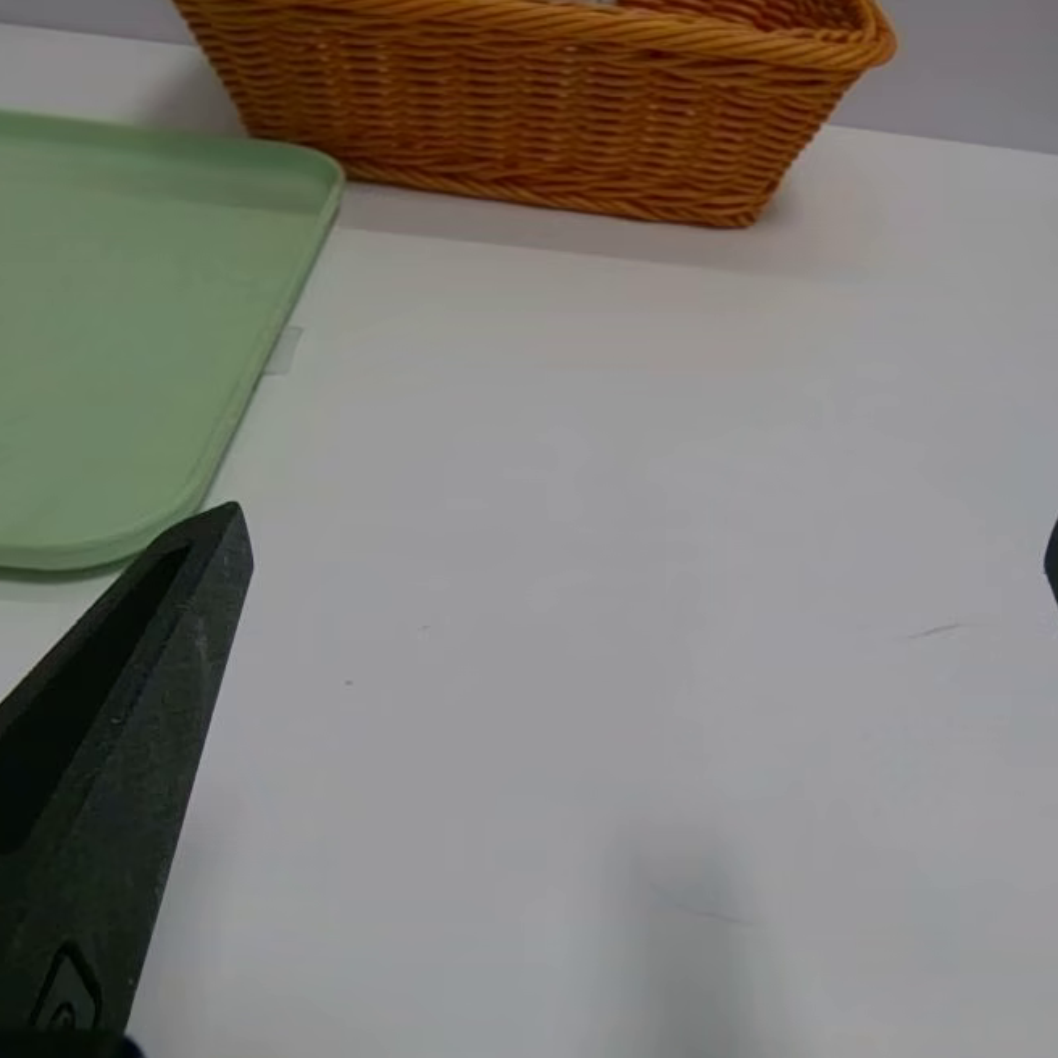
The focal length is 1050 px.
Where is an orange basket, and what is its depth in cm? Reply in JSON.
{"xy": [547, 107], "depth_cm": 41.8}
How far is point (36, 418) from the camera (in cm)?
30.3
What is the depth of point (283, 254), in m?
0.394
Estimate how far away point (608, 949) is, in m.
0.202
